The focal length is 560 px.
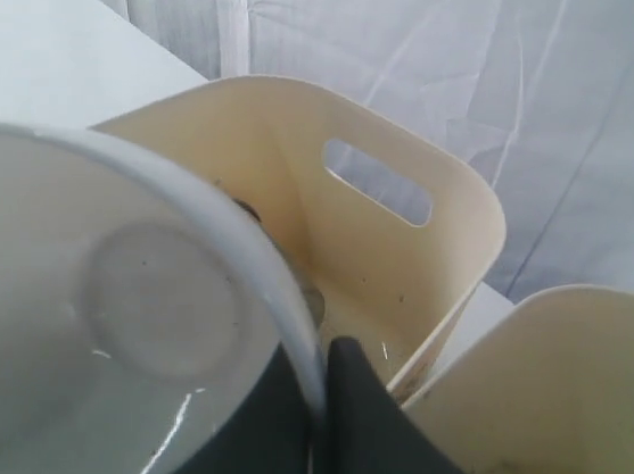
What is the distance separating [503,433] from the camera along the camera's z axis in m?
0.266

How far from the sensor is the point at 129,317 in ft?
0.521

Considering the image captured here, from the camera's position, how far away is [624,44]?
0.326 meters

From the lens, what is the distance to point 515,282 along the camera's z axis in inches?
18.35

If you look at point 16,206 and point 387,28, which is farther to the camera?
point 387,28

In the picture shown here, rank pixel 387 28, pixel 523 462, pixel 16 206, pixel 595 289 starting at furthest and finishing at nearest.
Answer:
pixel 387 28 > pixel 523 462 > pixel 595 289 > pixel 16 206

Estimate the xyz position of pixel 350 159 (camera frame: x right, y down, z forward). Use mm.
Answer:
(32, -74, 536)

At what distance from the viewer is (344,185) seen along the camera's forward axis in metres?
0.310

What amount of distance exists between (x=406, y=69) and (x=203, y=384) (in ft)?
1.161

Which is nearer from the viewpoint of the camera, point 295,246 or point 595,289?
point 595,289

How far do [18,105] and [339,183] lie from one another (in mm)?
362

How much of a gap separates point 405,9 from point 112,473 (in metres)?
0.379

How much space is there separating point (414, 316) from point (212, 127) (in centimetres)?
15.4

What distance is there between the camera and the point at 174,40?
71.2 centimetres

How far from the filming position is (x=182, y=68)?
58.1 cm

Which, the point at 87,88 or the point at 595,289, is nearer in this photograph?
the point at 595,289

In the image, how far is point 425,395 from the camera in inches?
6.78

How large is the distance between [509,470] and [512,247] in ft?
0.675

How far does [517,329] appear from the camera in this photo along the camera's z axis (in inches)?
8.03

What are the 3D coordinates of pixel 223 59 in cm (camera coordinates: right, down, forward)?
(-10.7, -20.4, 64.4)

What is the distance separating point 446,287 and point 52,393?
19.0 centimetres

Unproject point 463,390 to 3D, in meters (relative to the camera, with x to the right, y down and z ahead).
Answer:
(0.052, 0.054, 0.201)

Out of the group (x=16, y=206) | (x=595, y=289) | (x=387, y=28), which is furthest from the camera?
(x=387, y=28)
